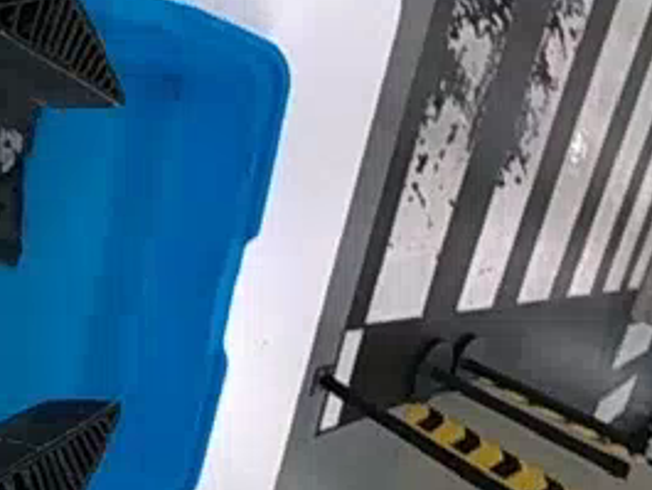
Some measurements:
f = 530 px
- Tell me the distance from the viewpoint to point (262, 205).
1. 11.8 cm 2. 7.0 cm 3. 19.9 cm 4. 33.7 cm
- 4.
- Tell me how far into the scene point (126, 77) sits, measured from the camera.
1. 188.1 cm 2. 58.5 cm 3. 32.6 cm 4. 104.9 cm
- 3.
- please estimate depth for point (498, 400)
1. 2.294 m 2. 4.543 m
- 1.
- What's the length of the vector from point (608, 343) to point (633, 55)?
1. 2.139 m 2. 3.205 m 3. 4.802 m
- 2.
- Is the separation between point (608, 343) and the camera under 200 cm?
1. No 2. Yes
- 1.
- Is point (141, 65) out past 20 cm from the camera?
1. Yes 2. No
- 1.
